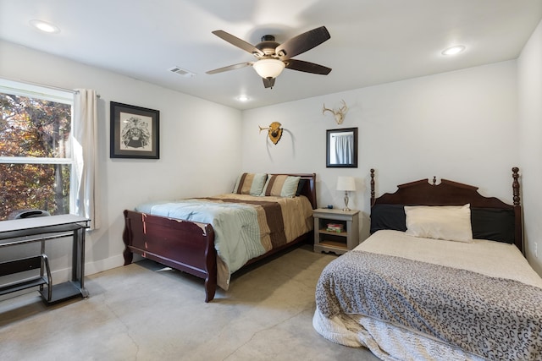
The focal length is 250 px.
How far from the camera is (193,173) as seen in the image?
421cm

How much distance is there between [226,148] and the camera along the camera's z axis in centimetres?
485

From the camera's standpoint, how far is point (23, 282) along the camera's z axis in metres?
2.29

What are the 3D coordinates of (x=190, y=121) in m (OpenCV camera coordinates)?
(-1.34, -0.99, 4.17)

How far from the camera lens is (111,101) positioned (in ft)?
10.4

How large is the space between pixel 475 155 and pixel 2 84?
5.24 metres

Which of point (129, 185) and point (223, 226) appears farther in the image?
point (129, 185)

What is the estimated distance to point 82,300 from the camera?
7.77 feet

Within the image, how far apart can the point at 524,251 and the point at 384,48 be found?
2.58 metres

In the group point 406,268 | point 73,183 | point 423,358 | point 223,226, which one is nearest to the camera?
point 423,358

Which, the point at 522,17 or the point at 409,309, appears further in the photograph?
the point at 522,17

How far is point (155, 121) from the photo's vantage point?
363cm

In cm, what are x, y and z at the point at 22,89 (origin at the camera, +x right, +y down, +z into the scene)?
(-261, -96, 262)

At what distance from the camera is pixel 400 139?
3.49 metres

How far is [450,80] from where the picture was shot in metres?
3.15

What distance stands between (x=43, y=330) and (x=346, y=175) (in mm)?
3794

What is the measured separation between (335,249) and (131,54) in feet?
11.7

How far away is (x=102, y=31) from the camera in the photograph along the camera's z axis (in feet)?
7.38

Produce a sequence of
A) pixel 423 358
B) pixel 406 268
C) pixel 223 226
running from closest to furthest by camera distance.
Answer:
pixel 423 358 → pixel 406 268 → pixel 223 226

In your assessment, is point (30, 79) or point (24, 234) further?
point (30, 79)

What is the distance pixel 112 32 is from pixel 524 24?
3598mm

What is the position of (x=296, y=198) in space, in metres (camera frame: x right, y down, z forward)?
(0.41, 0.28, 3.92)

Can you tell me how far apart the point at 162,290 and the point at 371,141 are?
3.34m
